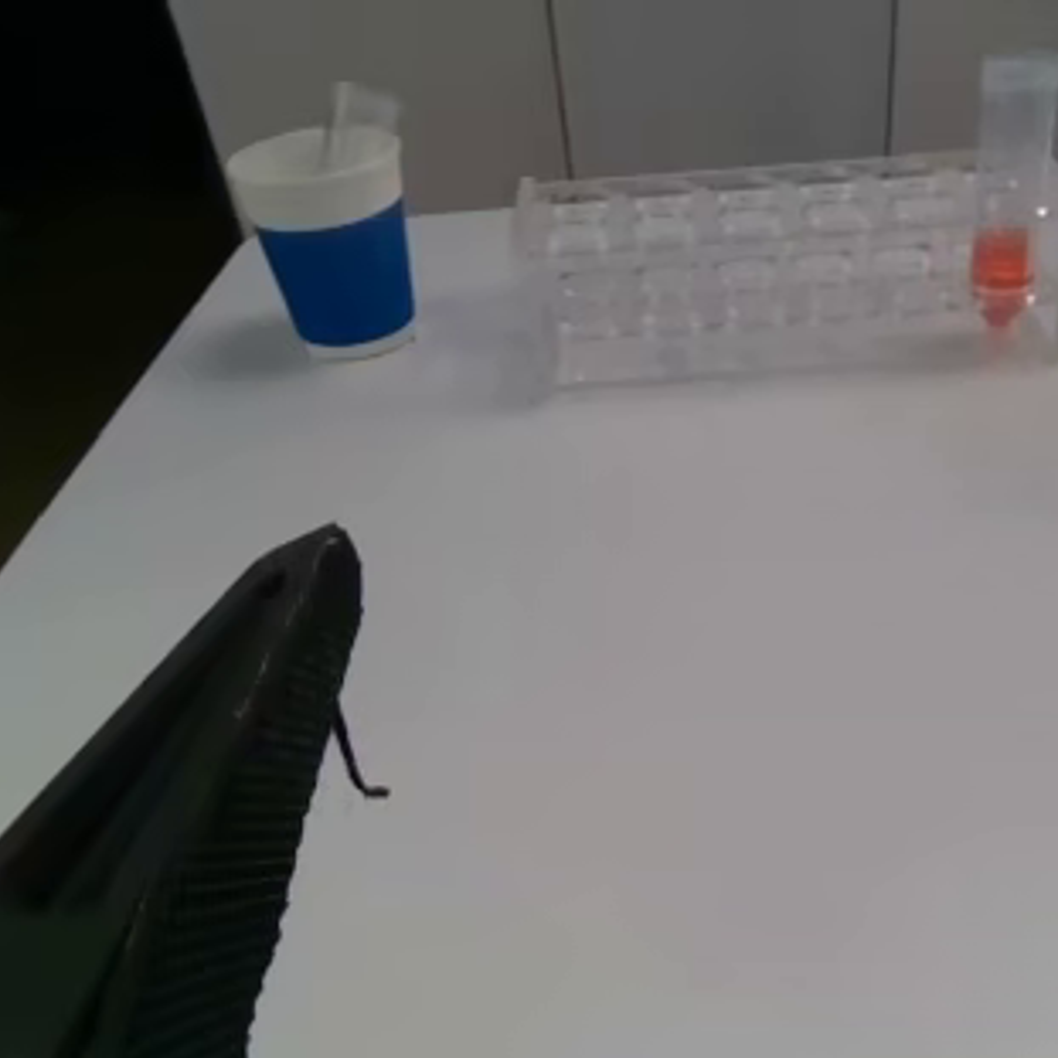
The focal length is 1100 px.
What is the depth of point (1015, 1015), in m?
0.26
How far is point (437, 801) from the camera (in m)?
0.32
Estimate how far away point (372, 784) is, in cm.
32.6
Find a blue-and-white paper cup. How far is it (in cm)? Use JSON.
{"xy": [328, 209], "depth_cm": 48.3}
